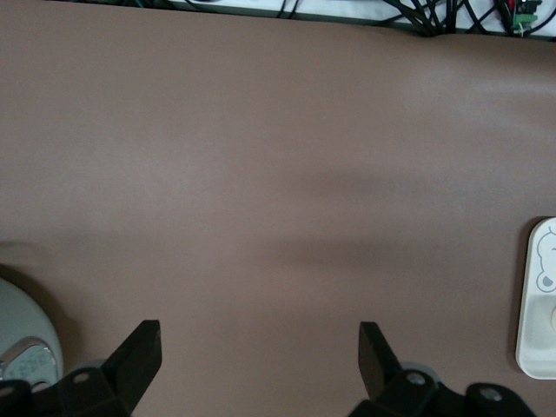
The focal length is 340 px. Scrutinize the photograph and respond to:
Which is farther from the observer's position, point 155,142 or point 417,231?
point 417,231

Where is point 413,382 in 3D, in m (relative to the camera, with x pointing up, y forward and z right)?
(-0.053, 0.103, 0.041)

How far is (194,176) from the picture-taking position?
0.419 meters

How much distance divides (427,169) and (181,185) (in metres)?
0.315

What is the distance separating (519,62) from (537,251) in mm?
249

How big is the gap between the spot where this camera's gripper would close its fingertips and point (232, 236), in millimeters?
270

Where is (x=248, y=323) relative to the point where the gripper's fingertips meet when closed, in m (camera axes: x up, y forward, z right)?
(-0.083, 0.275, -0.031)

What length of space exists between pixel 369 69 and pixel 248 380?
17.00 inches

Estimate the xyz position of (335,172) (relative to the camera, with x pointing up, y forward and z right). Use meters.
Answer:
(0.050, 0.428, 0.070)

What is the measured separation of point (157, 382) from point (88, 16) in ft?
1.519

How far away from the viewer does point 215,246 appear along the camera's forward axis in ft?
1.404

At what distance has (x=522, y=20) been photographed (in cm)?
42.0

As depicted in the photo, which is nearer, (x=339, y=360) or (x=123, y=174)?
(x=123, y=174)

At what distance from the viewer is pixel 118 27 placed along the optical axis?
0.399m

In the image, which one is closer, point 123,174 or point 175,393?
point 123,174

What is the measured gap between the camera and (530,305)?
0.454m

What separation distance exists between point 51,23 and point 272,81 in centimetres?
26.8

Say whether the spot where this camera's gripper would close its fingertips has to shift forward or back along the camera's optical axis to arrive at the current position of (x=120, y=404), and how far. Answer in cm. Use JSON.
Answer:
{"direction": "back", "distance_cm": 7.9}

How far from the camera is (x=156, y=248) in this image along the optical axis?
424 mm

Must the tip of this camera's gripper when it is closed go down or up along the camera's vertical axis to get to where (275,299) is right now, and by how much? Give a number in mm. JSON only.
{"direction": "down", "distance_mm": 51}

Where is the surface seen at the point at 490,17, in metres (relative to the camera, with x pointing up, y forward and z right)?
(0.247, 0.424, 0.266)

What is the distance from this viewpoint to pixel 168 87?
1.338ft

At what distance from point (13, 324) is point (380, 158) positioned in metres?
0.458

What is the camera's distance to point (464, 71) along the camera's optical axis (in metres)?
0.425

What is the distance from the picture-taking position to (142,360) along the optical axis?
130mm
